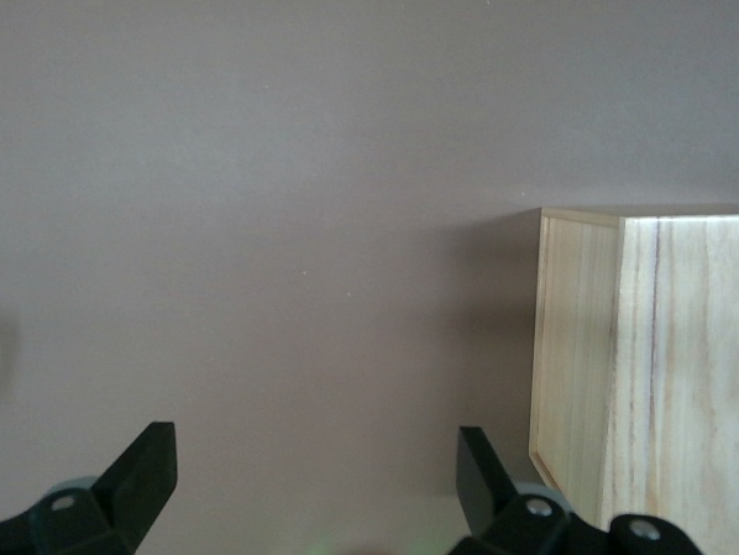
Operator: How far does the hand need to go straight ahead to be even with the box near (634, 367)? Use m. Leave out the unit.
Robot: 0.256
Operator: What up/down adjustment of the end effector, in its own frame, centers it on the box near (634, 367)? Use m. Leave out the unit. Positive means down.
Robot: 0.044
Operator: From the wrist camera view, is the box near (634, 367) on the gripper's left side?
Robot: no
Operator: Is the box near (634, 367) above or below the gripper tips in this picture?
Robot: above
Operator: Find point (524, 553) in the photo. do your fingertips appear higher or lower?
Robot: higher
